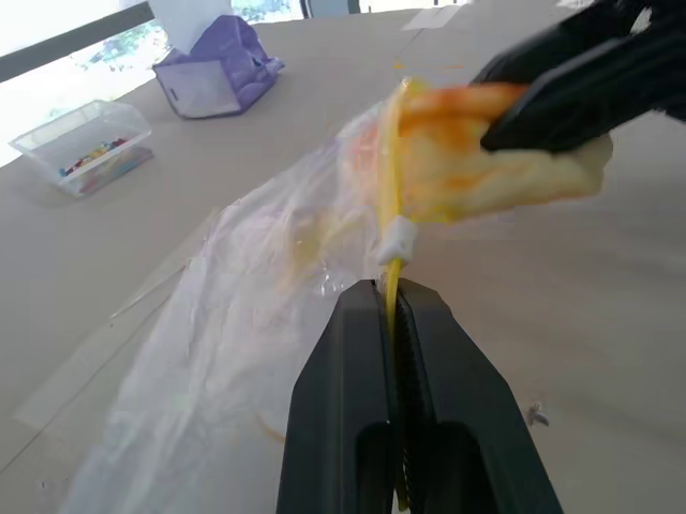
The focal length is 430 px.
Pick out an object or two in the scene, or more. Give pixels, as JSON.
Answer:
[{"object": "clear plastic bag", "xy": [247, 312]}]

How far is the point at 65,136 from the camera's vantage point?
439 mm

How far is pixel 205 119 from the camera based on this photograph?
18.75 inches

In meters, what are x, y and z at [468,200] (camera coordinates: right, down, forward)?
(0.044, -0.021, 0.147)

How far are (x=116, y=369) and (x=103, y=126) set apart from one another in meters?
0.326

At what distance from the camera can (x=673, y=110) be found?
141mm

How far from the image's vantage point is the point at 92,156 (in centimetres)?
43.1

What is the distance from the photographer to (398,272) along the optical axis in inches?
3.33

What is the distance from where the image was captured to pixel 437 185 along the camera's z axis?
0.479ft

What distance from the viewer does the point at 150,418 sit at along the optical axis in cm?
20.0

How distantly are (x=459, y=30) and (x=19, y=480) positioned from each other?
56.5cm

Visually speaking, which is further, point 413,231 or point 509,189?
point 509,189

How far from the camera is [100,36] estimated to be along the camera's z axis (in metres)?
0.736

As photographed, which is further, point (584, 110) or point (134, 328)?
point (134, 328)

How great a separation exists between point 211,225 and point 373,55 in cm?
32.2

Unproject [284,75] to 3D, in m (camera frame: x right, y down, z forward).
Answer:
(-0.071, -0.232, 0.520)

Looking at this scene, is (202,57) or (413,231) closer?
(413,231)

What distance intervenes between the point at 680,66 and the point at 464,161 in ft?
0.226
